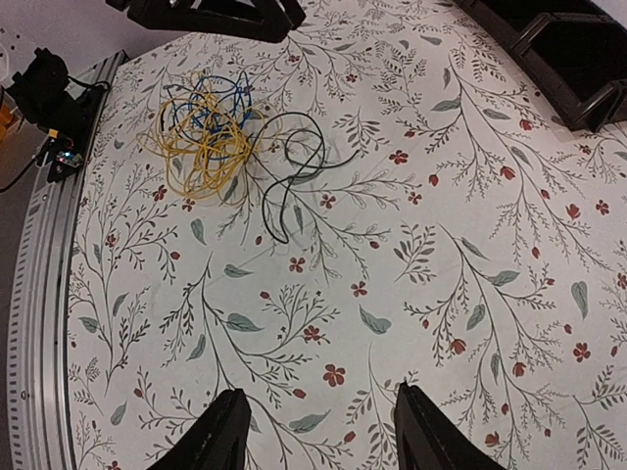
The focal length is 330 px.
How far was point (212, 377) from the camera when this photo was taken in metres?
0.242

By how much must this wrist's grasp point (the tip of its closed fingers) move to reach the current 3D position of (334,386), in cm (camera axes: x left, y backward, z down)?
(-1.3, -13.2, 5.9)

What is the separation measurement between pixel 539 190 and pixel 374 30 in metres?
0.301

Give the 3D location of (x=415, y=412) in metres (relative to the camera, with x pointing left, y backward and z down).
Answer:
(-0.027, -0.078, 0.048)

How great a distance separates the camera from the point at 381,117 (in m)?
0.323

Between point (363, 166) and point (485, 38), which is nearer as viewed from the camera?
point (363, 166)

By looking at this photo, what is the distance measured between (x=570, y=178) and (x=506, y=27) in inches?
7.96

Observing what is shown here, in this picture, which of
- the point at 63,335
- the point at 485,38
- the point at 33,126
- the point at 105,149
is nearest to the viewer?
the point at 63,335

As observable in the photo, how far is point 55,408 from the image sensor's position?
9.68 inches

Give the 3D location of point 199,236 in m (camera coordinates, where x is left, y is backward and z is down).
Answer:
(0.108, -0.300, 0.003)

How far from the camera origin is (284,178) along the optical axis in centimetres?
31.0

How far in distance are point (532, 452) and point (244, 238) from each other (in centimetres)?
29.8

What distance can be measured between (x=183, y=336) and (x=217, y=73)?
1.117ft

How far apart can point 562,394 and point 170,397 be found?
315mm

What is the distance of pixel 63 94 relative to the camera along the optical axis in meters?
0.365

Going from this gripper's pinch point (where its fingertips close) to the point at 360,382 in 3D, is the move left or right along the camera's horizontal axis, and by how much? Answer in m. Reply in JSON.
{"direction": "right", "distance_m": 0.031}

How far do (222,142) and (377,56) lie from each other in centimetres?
21.5

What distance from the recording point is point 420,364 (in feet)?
0.725

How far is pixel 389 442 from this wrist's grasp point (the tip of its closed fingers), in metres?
0.153

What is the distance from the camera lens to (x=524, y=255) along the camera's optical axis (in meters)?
0.238

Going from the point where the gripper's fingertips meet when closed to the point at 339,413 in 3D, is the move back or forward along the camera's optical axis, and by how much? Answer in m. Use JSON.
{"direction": "forward", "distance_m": 0.123}

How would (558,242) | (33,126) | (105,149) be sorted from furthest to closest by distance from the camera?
(33,126) > (105,149) > (558,242)

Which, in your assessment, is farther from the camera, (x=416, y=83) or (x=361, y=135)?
(x=416, y=83)

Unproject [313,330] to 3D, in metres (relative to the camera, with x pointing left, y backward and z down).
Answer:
(0.001, -0.246, 0.074)

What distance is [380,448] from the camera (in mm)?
200

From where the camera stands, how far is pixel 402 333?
23.3 centimetres
